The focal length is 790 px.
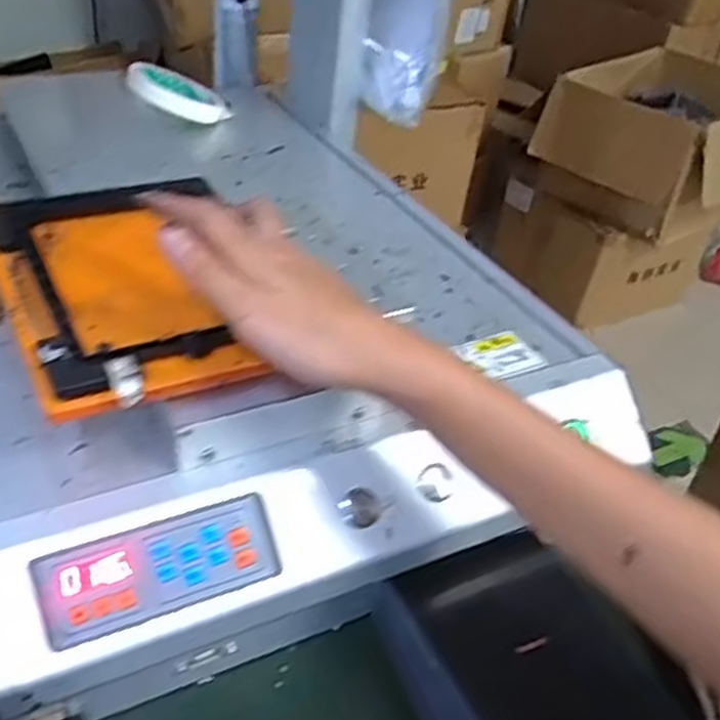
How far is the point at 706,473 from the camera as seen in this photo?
3.691 ft

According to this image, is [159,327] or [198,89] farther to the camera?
[198,89]

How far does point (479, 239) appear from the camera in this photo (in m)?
2.42

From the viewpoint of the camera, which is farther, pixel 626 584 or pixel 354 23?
pixel 354 23

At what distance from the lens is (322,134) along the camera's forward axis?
0.77 metres

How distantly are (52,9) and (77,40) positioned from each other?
0.09 m

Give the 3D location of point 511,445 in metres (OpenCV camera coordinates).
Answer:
(0.065, 0.037, 0.346)

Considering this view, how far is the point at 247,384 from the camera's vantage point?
0.39 metres

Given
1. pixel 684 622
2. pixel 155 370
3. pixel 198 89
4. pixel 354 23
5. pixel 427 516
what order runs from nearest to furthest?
pixel 684 622, pixel 155 370, pixel 427 516, pixel 354 23, pixel 198 89

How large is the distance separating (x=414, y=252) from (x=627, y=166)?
1492 millimetres

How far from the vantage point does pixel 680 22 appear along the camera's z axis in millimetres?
2484

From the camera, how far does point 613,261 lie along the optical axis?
2.07 metres

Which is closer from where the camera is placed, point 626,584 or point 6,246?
point 626,584

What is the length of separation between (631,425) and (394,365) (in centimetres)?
22.6

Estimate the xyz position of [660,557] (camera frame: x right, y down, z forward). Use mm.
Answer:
(124, 82, 332)

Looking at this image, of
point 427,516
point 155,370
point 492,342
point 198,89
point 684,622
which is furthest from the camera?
point 198,89

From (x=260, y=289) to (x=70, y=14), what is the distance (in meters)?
2.08

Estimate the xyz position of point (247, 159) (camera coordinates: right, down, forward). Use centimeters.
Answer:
(-10.2, -17.9, 71.6)

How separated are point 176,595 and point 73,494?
0.07 m

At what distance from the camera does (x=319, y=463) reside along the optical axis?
0.42 m

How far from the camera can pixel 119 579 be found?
359mm

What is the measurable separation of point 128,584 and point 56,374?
10.4 cm

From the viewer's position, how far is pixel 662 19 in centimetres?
249.4
